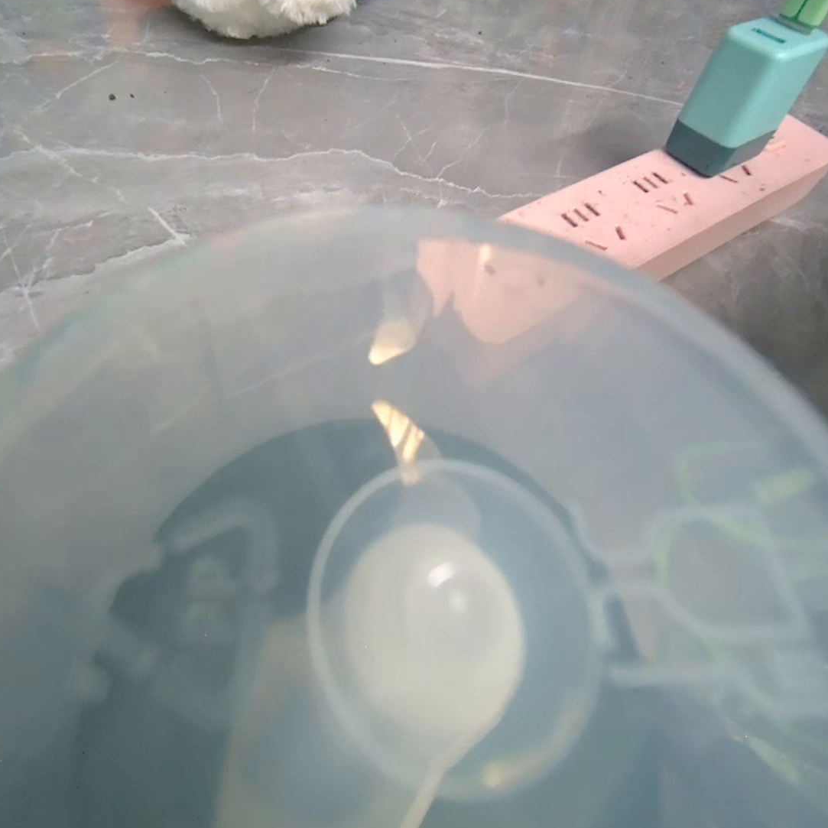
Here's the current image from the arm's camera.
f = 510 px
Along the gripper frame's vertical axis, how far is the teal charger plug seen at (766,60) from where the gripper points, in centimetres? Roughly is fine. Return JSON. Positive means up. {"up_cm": 10}
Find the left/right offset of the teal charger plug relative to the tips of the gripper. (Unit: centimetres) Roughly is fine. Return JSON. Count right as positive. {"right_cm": 14}
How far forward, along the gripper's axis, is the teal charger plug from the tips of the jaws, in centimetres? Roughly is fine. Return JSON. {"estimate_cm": 16}
